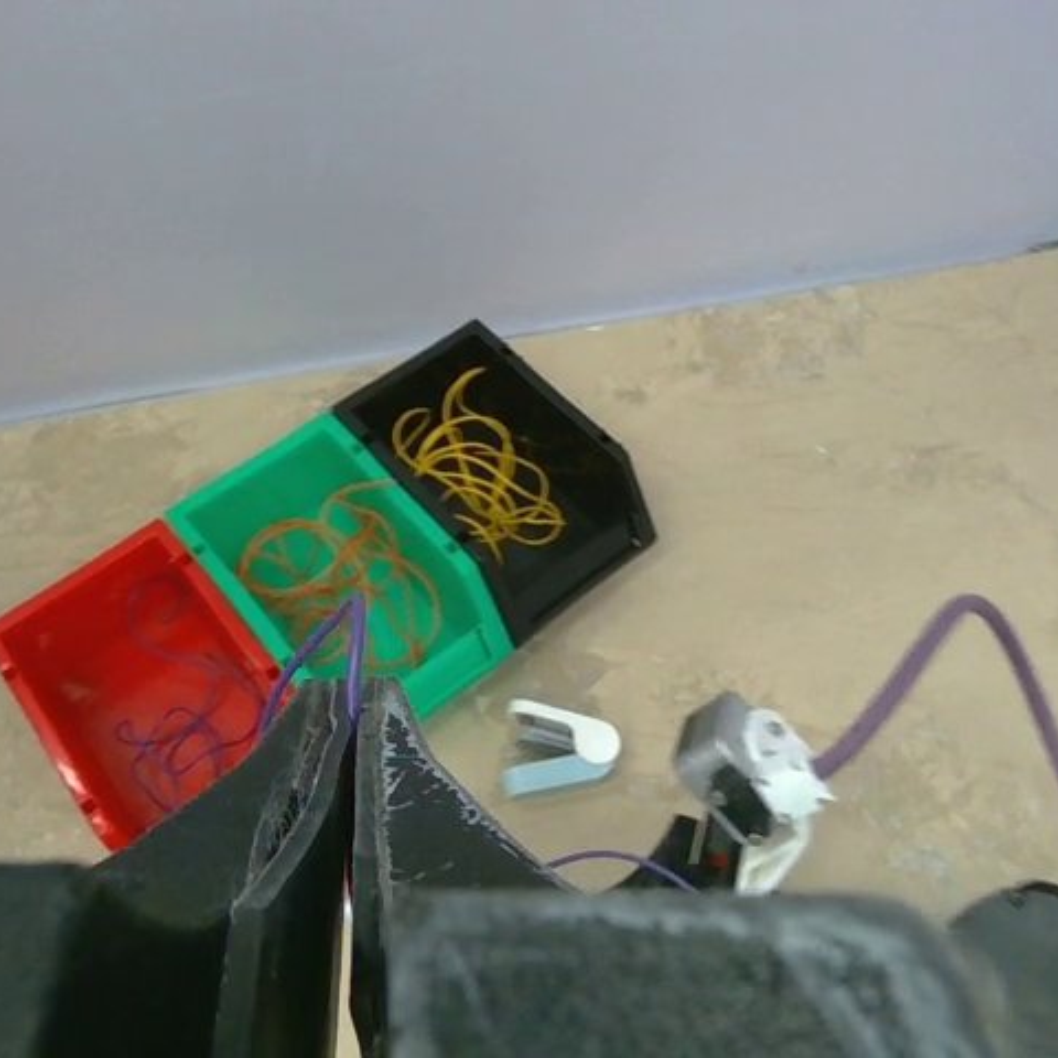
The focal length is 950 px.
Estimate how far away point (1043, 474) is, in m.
0.65
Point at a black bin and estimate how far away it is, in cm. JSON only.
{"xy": [545, 574], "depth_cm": 56.4}
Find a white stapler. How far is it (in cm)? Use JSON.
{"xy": [558, 728], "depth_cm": 54.4}
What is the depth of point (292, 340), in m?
0.69
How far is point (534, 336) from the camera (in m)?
0.72
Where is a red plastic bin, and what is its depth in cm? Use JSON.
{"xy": [128, 655], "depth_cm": 59.2}
